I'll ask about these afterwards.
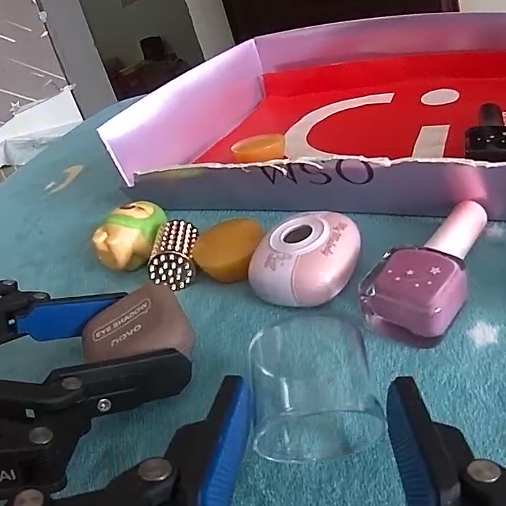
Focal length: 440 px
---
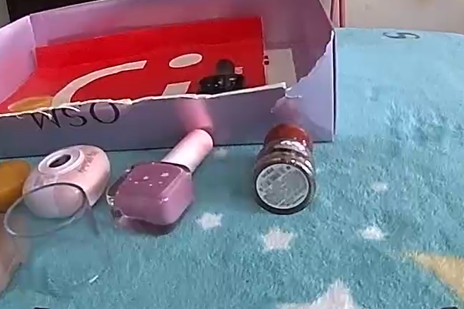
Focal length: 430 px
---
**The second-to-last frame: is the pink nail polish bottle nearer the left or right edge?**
right

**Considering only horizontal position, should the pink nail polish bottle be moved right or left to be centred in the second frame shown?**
right

